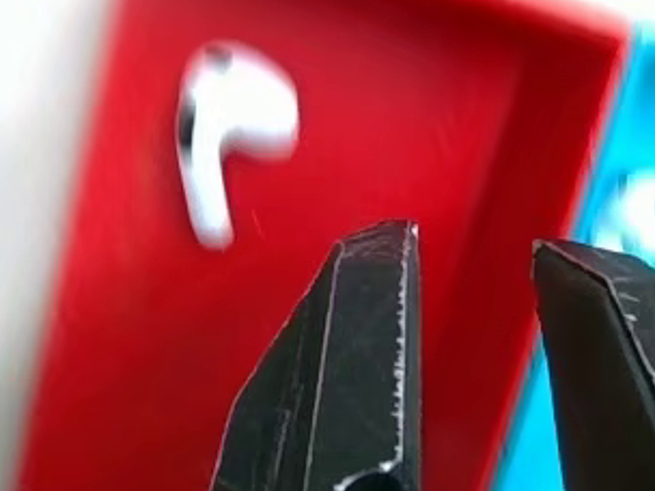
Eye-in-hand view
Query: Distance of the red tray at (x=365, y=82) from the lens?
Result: Maybe 140mm.
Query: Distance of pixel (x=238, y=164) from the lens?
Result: Maybe 140mm.
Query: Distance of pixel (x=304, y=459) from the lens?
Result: Maybe 63mm.
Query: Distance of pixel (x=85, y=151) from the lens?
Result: Maybe 136mm.
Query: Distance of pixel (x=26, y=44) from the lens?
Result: Maybe 131mm.
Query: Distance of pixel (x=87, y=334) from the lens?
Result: Maybe 144mm.
